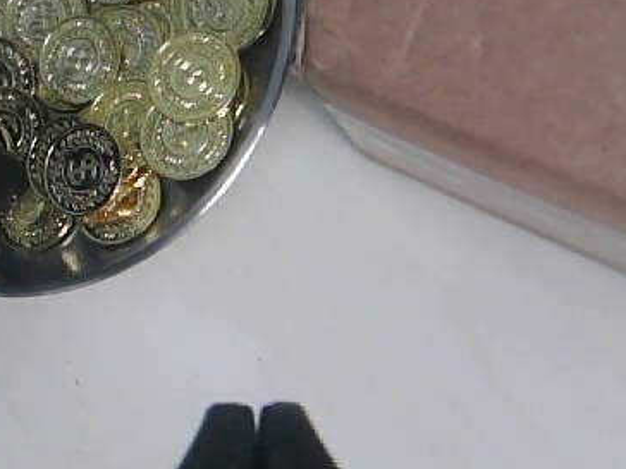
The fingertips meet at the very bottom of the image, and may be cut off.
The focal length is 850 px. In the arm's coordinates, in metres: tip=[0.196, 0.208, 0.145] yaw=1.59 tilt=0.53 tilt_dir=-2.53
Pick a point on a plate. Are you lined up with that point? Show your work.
Plate: at (284, 7)
Going straight down, the gripper lands at: (396, 373)
Gap right in the picture ~ -0.031 m
Gap up in the picture ~ 0.114 m
Picture right, in the arm's axes = (cos(yaw), sin(yaw)) = (cos(1.59), sin(1.59)) = (-0.019, 1.000)
Picture up, in the arm's axes = (-sin(yaw), cos(yaw)) = (-1.000, -0.019)
Move = gap right * picture right + gap up * picture up = -0.031 * (-0.019, 1.000) + 0.114 * (-1.000, -0.019) = (-0.113, -0.033) m
New position = tip + move = (0.196, 0.208) + (-0.113, -0.033) = (0.083, 0.175) m
Length of the move = sqrt((-0.113)**2 + (-0.033)**2) = 0.118 m
Lined up (within 0.02 m)? 0.118 >= 0.02, so no
